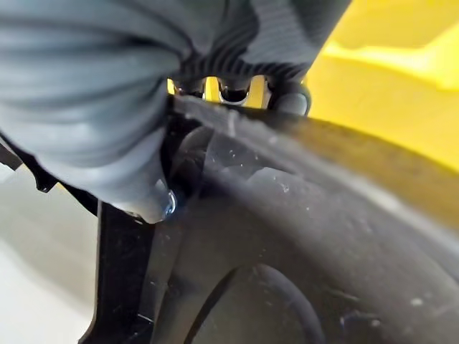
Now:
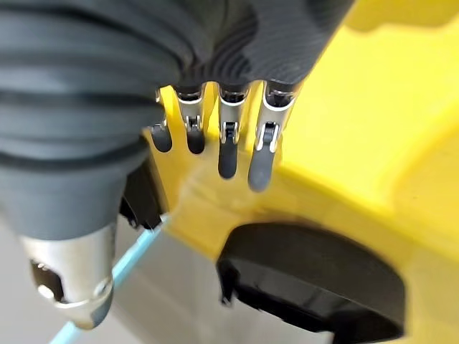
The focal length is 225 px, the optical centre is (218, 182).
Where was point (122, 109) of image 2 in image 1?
on the gripper
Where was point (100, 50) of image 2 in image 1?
on the gripper
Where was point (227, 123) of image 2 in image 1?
moved
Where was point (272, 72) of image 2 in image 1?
on the gripper
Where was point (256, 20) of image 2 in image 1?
on the gripper
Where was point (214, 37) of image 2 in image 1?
on the gripper
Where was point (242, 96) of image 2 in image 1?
on the gripper
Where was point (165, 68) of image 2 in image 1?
on the gripper
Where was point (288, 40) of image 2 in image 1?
on the gripper
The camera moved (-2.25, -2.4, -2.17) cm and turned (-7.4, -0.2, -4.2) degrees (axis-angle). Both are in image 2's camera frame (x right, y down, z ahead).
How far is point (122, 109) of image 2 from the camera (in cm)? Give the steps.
In image 1: it moves with the camera, so can't triangulate
Estimated depth ≈ 5.2 cm
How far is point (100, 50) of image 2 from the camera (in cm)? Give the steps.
In image 1: it moves with the camera, so can't triangulate
Estimated depth ≈ 4.3 cm
